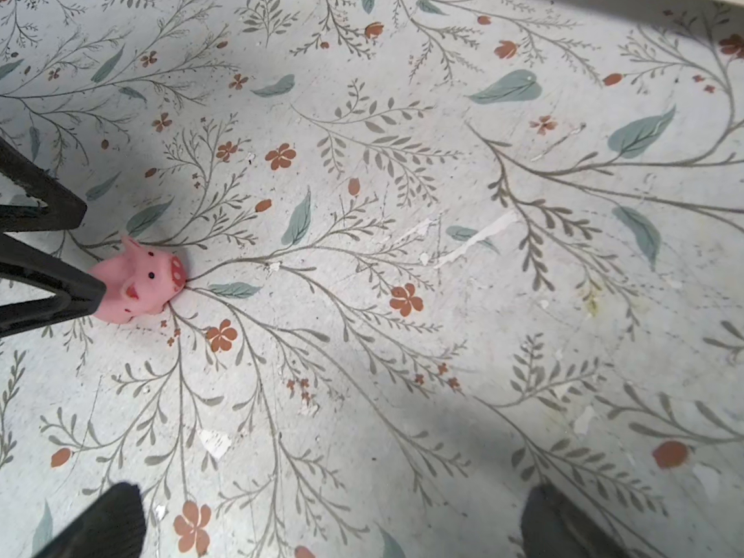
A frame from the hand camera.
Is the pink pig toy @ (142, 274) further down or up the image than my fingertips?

Up

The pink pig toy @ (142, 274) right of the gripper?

No

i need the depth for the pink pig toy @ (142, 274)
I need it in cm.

About 20.6 cm

